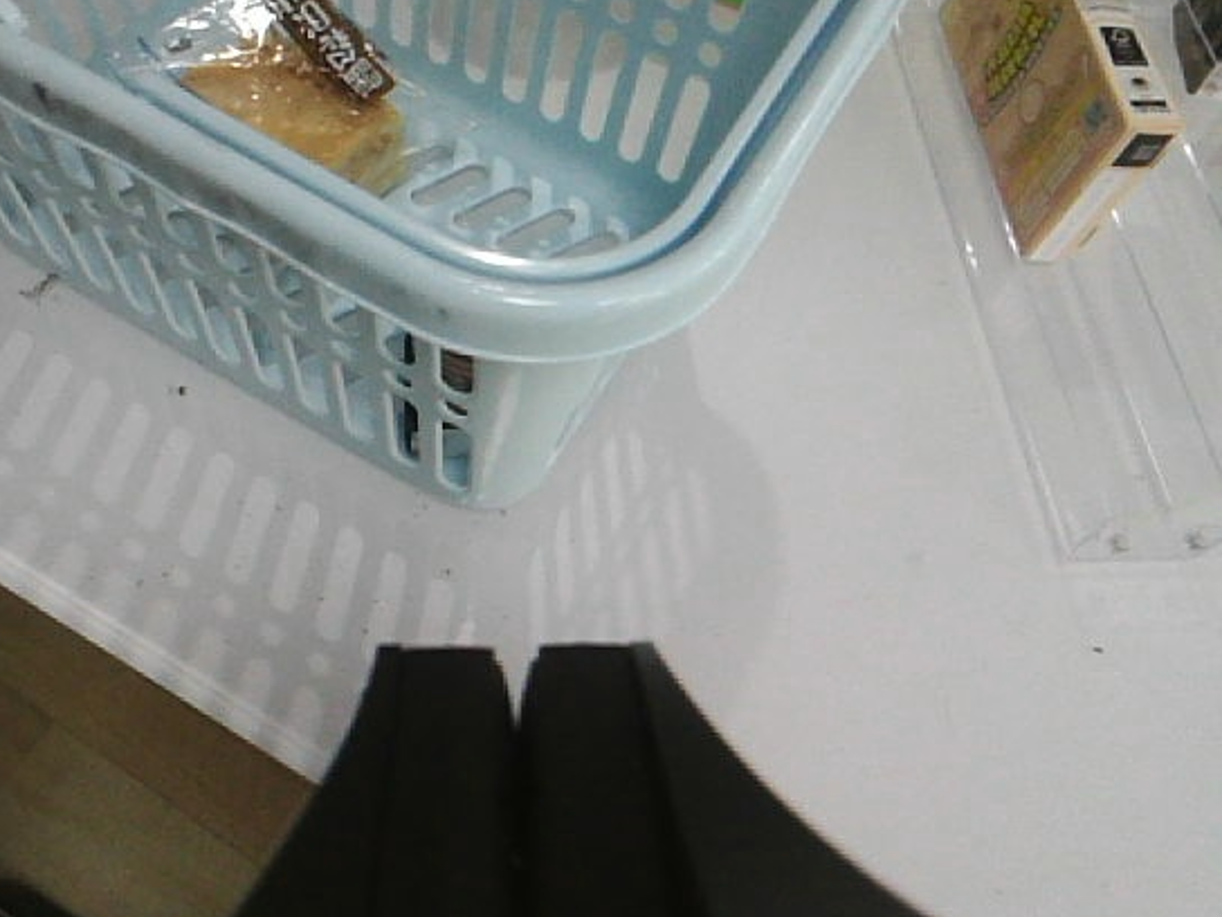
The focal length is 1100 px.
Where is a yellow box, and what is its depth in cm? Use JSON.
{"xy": [1063, 68], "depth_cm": 45.6}
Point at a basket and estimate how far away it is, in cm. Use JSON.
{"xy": [526, 288], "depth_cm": 23.7}
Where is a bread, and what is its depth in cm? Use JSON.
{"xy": [295, 86], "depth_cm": 43.0}
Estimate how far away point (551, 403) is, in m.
0.32
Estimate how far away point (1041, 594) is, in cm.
42.0
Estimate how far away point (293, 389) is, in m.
0.39
